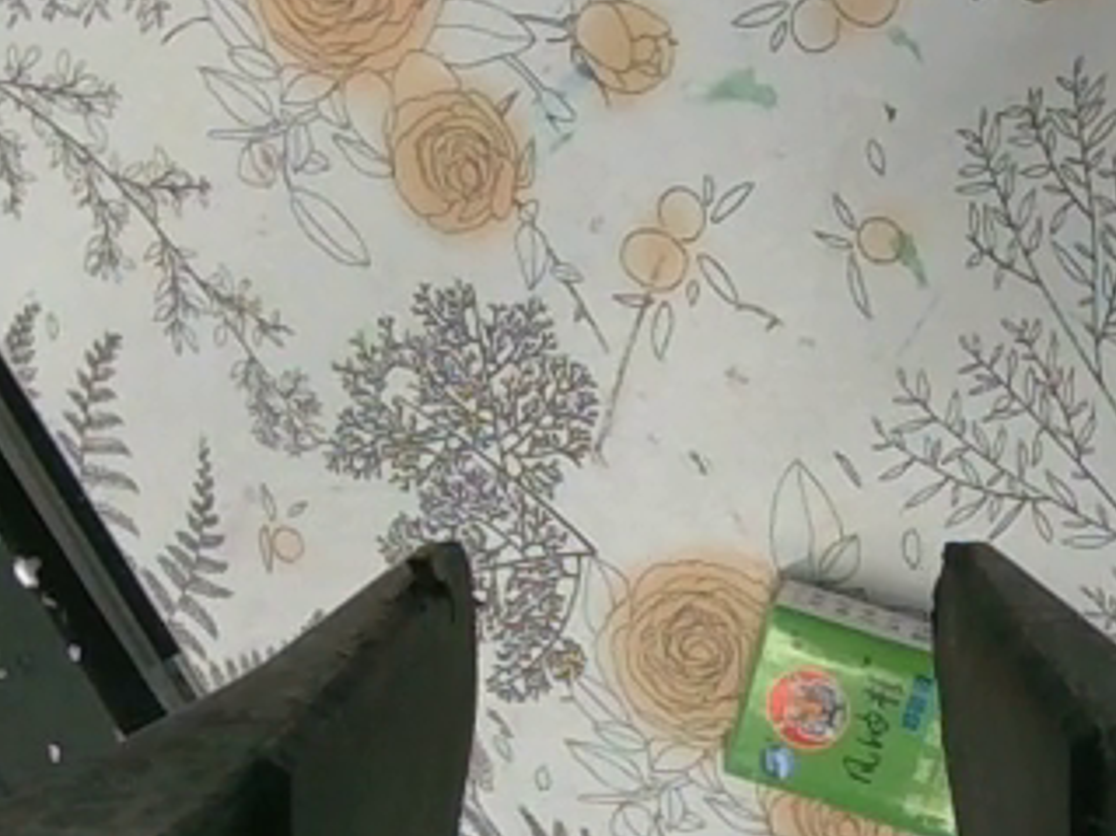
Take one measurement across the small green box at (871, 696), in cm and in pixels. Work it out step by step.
Real size ≈ 3.7 cm
Opposite edges: (836, 805), (898, 612)
Apparent size = √((898 − 836)² + (805 − 612)²) = 203 px
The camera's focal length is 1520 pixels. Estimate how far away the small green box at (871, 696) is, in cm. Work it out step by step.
Distance = focal length × real size ÷ apparent size = 1520 × 3.7 ÷ 203 = 27.7 cm
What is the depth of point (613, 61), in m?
0.27
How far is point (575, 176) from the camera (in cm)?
28.0
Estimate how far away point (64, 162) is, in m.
0.31
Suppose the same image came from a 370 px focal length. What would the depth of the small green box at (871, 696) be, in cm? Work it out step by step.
Distance = focal length × real size ÷ apparent size = 370 × 3.7 ÷ 203 = 6.7 cm
